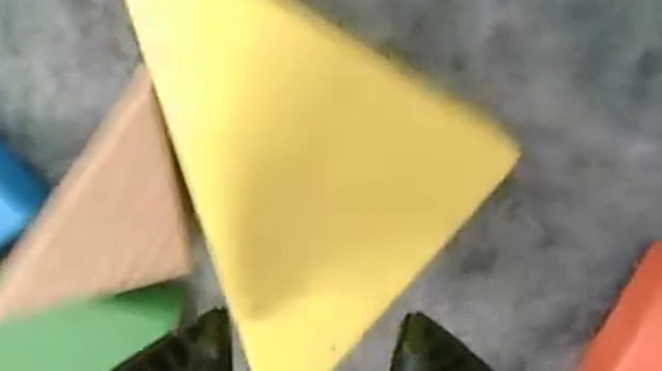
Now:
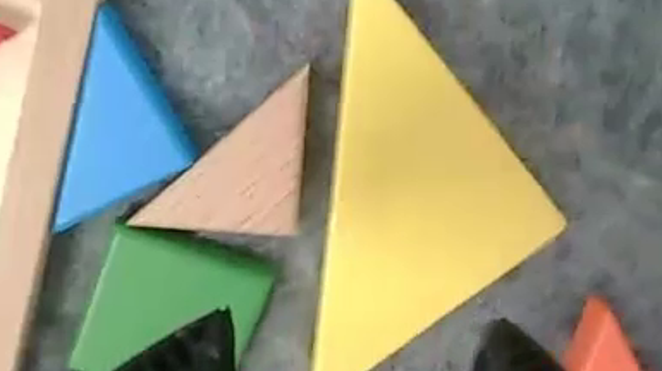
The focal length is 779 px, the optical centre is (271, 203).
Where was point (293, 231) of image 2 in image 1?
[187, 268]
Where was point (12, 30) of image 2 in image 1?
out of view
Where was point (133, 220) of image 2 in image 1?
out of view
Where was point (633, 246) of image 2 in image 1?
[639, 225]
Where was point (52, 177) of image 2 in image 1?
out of view
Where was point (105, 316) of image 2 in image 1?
out of view
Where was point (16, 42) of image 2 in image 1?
out of view
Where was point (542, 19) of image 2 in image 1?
out of view
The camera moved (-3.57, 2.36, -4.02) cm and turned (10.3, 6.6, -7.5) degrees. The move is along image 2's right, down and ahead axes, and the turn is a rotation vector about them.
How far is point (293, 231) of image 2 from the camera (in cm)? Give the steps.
In image 1: (187, 268)
Lens distortion: small
Without the rotation = (187, 268) rotated by (-10.3, -6.6, 7.5) degrees = (73, 397)
Disparity in x = 73 − 293 = -220 px
Pixels from centre = 73 − 271 = -198 px
Depth = (focal length × move right − pixels from centre × move ahead) / disparity = (779 × (-3.57) − (-198) × (-4.02)) / (-220) = (-2781.03 − 795.96) / (-220) = -3576.99 / (-220) = 16.3 cm
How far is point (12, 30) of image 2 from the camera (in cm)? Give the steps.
In image 1: out of view, so can't triangulate
Depth by eye ≈ 14.8 cm
